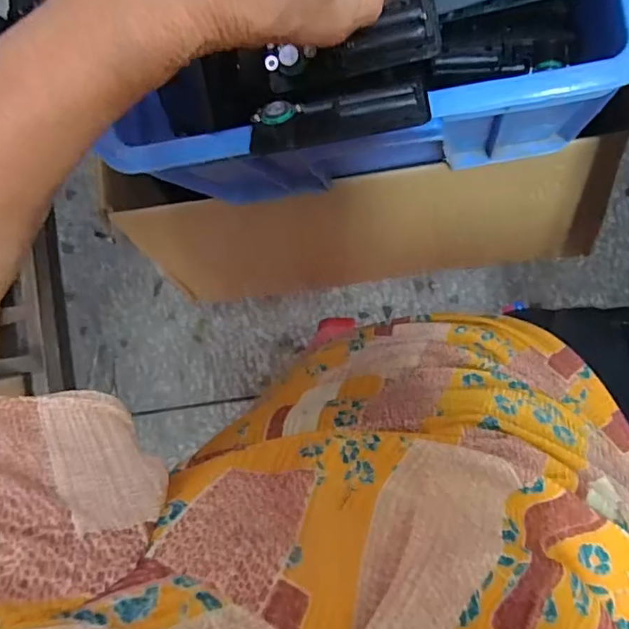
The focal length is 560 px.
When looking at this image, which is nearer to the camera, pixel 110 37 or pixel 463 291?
pixel 110 37

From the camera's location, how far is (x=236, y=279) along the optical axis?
0.743 m

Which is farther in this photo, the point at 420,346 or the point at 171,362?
the point at 171,362

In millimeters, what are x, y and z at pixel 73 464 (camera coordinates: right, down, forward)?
(-74, 46, 188)

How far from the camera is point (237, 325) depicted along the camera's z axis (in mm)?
1070

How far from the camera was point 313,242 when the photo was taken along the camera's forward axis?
0.696 meters

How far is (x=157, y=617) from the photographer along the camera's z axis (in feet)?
0.490

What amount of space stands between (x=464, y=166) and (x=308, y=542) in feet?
1.342

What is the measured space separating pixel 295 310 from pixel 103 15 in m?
0.834

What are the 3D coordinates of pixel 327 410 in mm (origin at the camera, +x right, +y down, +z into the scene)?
(9, 54, 328)

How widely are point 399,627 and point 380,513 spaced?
1.58 inches

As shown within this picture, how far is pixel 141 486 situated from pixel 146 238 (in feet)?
1.674

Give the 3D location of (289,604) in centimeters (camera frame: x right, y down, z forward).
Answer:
(-0.6, 8.1, 16.8)

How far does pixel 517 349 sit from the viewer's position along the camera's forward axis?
15.53 inches

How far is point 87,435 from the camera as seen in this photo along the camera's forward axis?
203mm

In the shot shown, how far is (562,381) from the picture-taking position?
0.371 meters

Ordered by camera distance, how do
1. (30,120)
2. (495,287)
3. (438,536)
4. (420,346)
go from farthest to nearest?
(495,287)
(420,346)
(30,120)
(438,536)

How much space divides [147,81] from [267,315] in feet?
2.721

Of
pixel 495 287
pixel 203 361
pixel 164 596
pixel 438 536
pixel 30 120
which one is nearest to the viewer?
pixel 164 596

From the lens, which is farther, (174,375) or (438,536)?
(174,375)

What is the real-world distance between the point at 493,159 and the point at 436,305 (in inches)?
20.14

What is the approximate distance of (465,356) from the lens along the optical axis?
0.389 metres

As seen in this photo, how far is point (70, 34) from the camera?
0.715 feet
